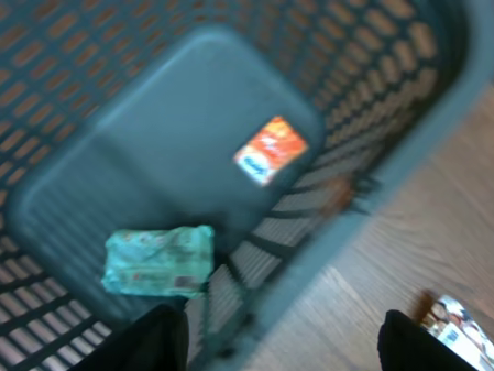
Tell me how wide the light teal packet near x=158, y=260 is.
Answer:
About 6.8 cm
Can I get the width of the orange packet near x=275, y=146?
Answer:
About 5.0 cm
What is the true length of the orange packet near x=275, y=146, not its size in pixels?
Answer:
About 7.7 cm
wondering how long the light teal packet near x=158, y=260 is
Answer:
About 11.6 cm
